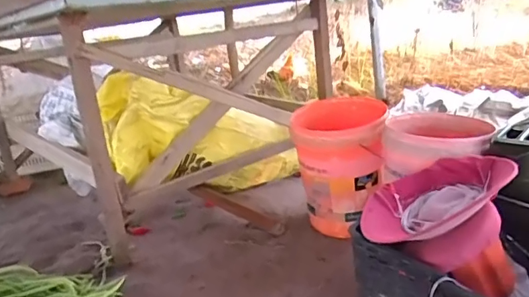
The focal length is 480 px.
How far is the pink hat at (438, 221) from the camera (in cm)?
102.2
